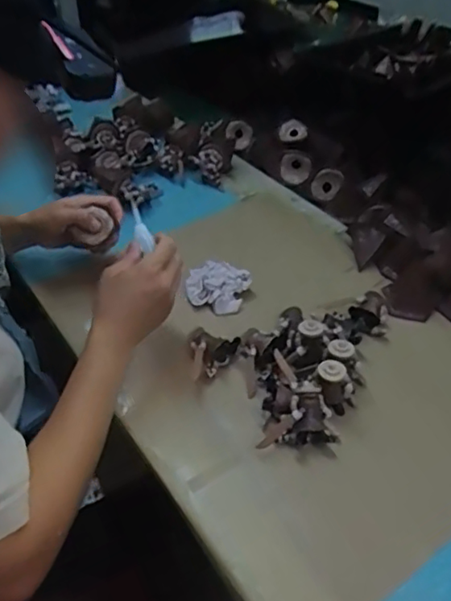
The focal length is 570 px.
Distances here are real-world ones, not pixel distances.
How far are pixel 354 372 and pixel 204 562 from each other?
1.589ft

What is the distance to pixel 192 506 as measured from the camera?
0.529 meters

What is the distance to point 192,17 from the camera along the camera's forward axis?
150.3 cm

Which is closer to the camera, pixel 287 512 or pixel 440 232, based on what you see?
pixel 287 512

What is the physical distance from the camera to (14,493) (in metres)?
0.458

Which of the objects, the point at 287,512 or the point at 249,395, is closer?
the point at 287,512

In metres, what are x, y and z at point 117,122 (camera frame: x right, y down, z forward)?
(-0.194, -0.322, 1.027)

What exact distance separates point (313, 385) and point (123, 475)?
1.053ft

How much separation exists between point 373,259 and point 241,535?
1.381 ft

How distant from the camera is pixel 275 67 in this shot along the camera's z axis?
124.9 centimetres

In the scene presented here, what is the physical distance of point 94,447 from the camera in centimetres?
53.4

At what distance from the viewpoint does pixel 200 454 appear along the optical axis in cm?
56.1

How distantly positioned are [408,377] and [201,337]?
0.237 metres

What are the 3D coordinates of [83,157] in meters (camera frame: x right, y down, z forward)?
(-0.231, -0.234, 0.925)

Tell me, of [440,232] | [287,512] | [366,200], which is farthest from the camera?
[366,200]

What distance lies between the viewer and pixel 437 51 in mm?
1090

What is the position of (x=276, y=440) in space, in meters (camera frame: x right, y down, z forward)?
(0.050, 0.137, 0.563)

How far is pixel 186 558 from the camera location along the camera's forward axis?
3.018ft

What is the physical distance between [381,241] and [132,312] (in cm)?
37.1

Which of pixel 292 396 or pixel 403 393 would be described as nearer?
pixel 292 396

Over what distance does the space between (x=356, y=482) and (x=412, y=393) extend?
0.139 m

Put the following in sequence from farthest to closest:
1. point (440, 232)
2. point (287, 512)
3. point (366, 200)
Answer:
1. point (366, 200)
2. point (440, 232)
3. point (287, 512)

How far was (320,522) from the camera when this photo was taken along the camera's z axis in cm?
51.5
